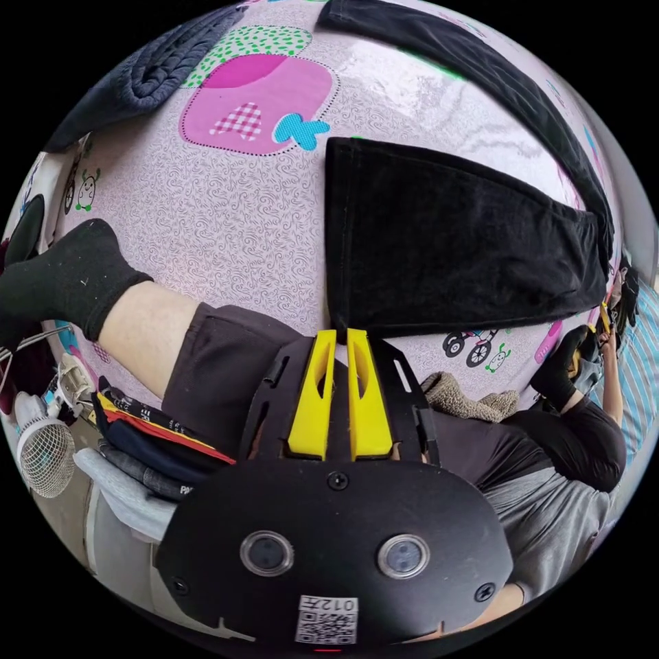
* **depth at the spot at pixel x=308, y=281:** 17 cm.
* **more distant: the spot at pixel x=266, y=293 or the spot at pixel x=377, y=408:** The spot at pixel x=266, y=293.
* **range to the spot at pixel x=378, y=217:** 14 cm.
* **estimated depth of the spot at pixel x=493, y=400:** 30 cm.
* **distance camera to the spot at pixel x=419, y=326:** 20 cm.
* **the spot at pixel x=314, y=224 camera distance:** 14 cm.
* **point-to-point distance the spot at pixel x=314, y=224–the spot at pixel x=419, y=326:** 15 cm.
* **dist the spot at pixel x=493, y=400 to the spot at pixel x=378, y=217:** 41 cm.
